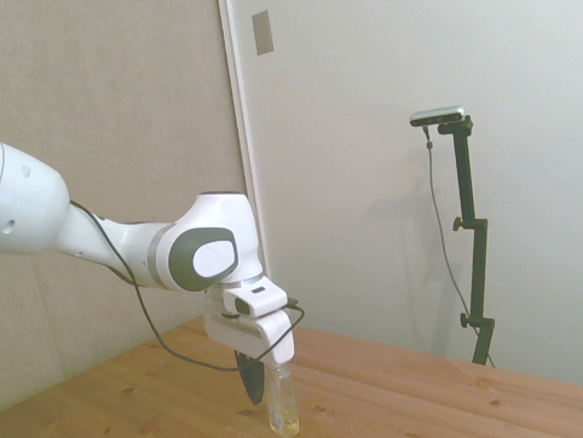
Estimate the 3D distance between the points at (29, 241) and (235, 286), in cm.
29.2
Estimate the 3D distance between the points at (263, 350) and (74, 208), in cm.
32.2
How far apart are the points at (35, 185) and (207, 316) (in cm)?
40.0
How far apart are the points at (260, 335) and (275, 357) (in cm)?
4.1
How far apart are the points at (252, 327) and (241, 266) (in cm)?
9.3
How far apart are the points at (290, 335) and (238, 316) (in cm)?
8.8
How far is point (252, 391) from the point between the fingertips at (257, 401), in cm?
2.8
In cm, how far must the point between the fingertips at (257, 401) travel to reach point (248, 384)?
3.7
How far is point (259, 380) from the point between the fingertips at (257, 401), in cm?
4.4
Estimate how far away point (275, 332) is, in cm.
67.6
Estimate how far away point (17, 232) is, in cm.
46.3
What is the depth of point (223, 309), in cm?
71.2
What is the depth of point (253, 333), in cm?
71.3
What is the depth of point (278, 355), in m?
0.678
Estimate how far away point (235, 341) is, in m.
0.757
